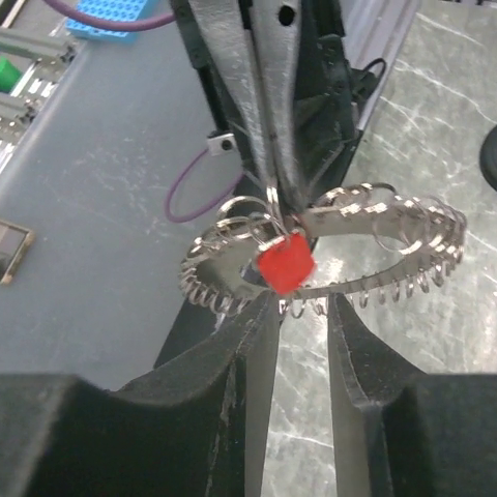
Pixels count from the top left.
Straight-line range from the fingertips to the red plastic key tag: 2.5 cm.
